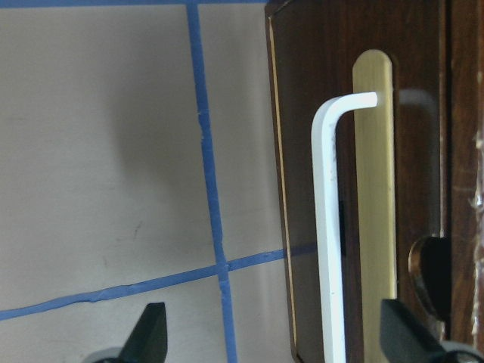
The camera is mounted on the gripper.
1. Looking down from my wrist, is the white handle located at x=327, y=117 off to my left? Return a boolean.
False
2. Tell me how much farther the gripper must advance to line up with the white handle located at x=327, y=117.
19 mm.
